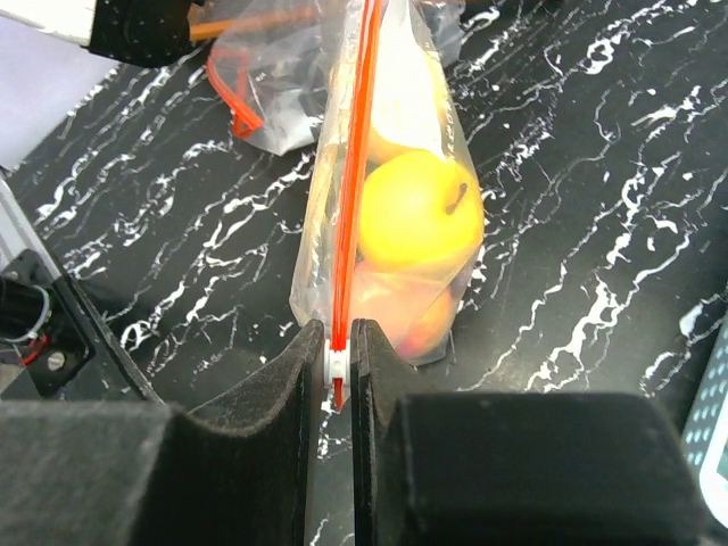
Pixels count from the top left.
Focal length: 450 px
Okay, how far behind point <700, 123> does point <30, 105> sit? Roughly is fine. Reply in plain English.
Along the depth axis, point <30, 105> lies beyond point <700, 123> by 258 millimeters.
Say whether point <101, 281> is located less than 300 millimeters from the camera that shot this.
No.
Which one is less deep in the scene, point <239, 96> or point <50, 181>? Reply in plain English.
Of point <239, 96> and point <50, 181>, the camera is closer to point <239, 96>.
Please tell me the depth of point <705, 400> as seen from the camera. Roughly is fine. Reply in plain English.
Seen from the camera, point <705, 400> lies at a depth of 269 millimeters.
